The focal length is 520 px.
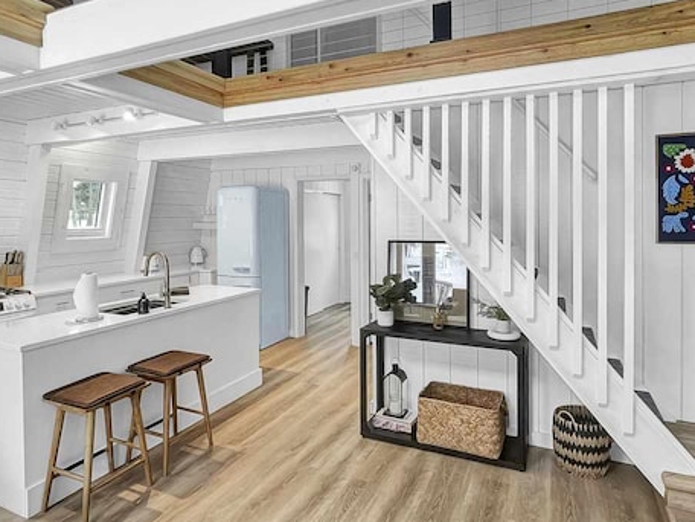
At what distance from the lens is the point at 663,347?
3.03 meters

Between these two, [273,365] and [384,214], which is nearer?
[384,214]

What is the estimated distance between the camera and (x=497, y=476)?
298 centimetres

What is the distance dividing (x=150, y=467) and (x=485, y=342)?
2105mm

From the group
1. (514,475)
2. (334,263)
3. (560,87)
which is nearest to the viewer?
(560,87)

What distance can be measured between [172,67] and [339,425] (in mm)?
2597

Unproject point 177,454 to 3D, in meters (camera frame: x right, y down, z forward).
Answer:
(-1.11, 1.26, 3.31)

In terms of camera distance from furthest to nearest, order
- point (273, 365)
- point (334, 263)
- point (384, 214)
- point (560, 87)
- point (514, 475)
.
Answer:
point (334, 263), point (273, 365), point (384, 214), point (514, 475), point (560, 87)

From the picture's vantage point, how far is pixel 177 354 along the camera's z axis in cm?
342

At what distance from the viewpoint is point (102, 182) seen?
17.5 ft

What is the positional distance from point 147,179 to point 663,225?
478cm

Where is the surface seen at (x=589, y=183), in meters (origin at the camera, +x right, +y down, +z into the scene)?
(1.51, -0.48, 3.26)

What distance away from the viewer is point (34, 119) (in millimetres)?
4298

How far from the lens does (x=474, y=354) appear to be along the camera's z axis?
3595 millimetres

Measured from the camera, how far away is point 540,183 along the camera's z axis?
134 inches

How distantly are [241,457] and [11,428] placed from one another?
1287 mm

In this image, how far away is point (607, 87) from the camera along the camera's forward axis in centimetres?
245

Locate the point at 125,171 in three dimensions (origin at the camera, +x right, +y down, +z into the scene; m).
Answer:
(-2.28, -0.91, 5.47)

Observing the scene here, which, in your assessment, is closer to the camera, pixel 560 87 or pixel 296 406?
pixel 560 87

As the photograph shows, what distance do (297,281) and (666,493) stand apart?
4889 mm

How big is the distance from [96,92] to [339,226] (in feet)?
21.9

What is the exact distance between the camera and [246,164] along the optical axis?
22.0ft

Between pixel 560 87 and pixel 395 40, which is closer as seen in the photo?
pixel 560 87
